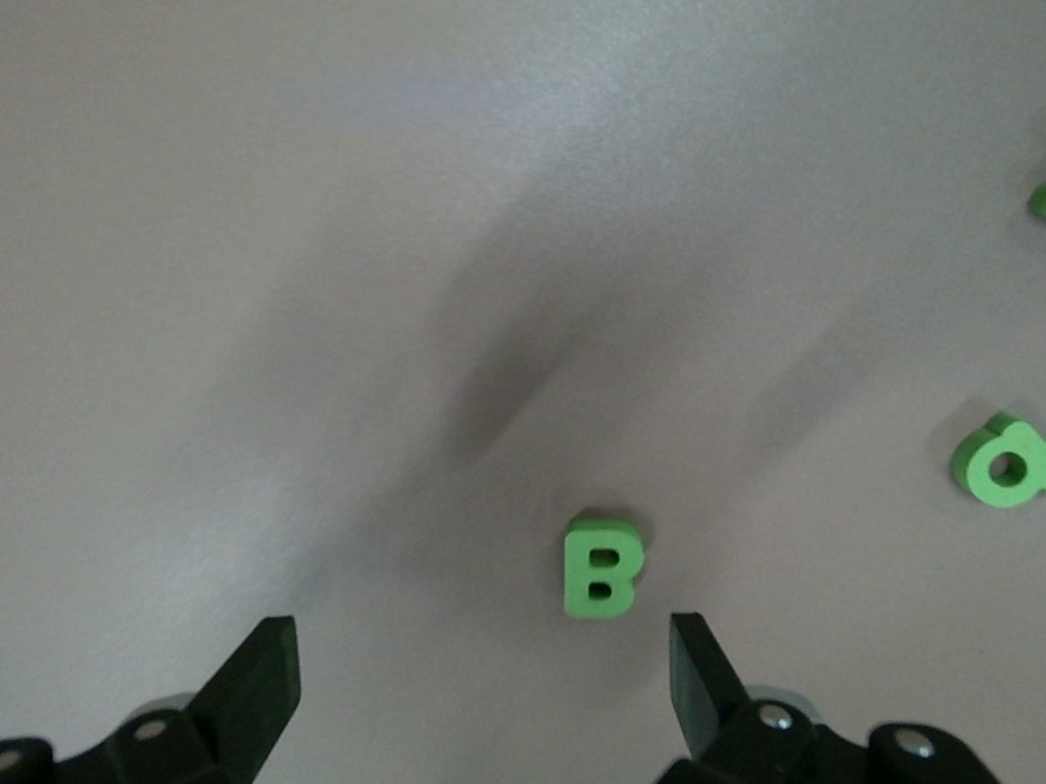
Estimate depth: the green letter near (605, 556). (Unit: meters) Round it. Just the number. 0.21
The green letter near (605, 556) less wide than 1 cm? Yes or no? no
